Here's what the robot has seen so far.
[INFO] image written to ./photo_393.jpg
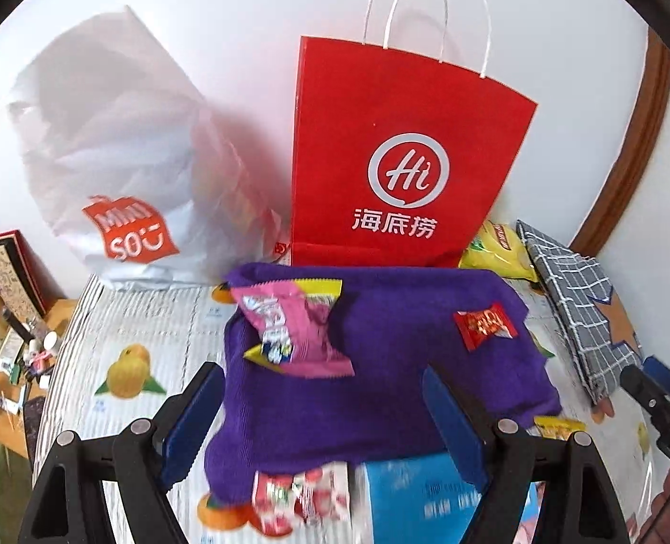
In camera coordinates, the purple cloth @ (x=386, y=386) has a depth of 0.271 m.
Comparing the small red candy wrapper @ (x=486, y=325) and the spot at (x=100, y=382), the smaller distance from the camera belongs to the spot at (x=100, y=382).
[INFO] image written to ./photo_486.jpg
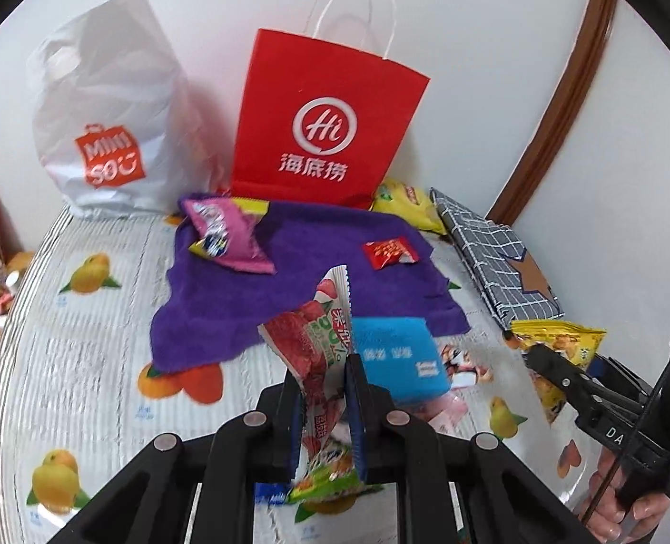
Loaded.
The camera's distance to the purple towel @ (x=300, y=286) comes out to 0.350 m.
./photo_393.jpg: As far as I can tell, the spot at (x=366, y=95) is 0.214 m from the camera.
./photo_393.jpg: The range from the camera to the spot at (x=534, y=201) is 0.460 m.
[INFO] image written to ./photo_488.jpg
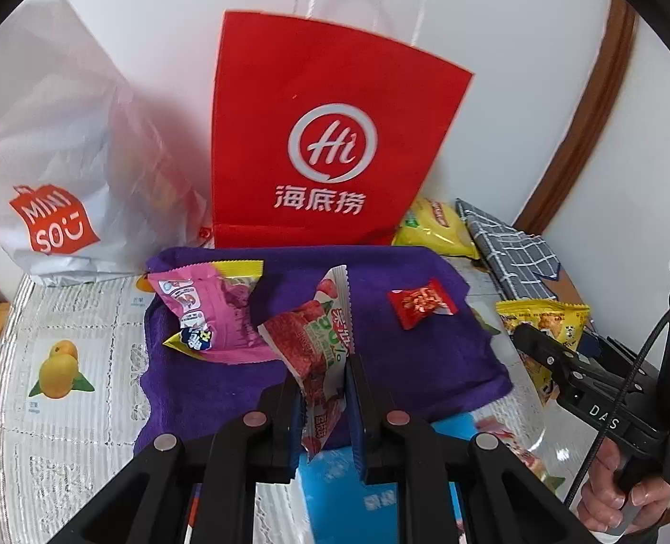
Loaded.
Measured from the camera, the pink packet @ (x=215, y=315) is 0.208 m away.
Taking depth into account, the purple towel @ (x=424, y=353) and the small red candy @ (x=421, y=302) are 0.058 m apart.
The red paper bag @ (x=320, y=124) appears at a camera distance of 0.241 m.
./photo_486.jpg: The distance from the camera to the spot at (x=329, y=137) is 0.370 m.
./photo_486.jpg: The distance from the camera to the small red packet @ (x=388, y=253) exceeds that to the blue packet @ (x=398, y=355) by 0.168 m.
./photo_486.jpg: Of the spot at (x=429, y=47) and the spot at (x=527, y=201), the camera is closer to the spot at (x=429, y=47).
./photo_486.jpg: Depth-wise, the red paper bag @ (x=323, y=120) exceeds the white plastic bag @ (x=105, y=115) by 0.140 m.
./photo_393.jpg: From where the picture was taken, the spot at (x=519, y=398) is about 0.264 m away.
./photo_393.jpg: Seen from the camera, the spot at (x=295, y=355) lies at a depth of 0.240 m.
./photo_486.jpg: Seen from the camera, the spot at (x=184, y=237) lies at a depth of 0.303 m.
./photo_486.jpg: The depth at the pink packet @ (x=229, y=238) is 0.299 m.
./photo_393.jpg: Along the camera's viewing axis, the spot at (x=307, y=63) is 0.189 m out.
